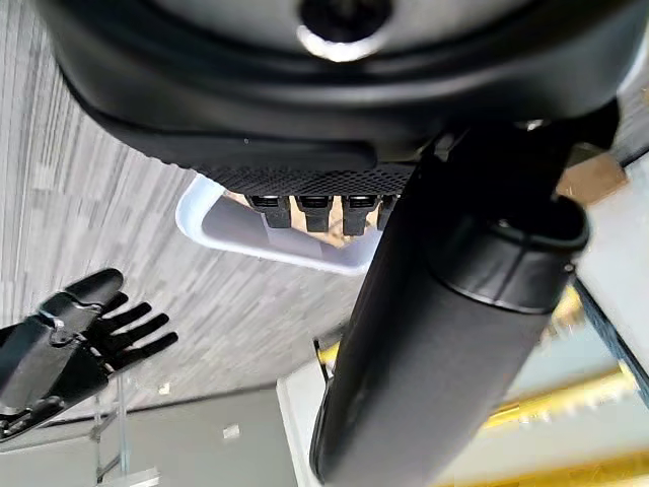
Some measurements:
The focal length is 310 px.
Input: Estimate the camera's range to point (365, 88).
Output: ~0.046 metres.
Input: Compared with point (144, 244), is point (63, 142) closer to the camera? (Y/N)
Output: Y.
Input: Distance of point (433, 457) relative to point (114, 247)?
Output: ~1.192 metres.
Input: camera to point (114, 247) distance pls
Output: ~0.992 metres.
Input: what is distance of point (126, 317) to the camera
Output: ~0.333 metres.
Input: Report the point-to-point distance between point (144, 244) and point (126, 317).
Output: ~0.821 metres.
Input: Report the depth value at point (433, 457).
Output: ~0.065 metres.
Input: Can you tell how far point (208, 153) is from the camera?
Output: ~0.063 metres.
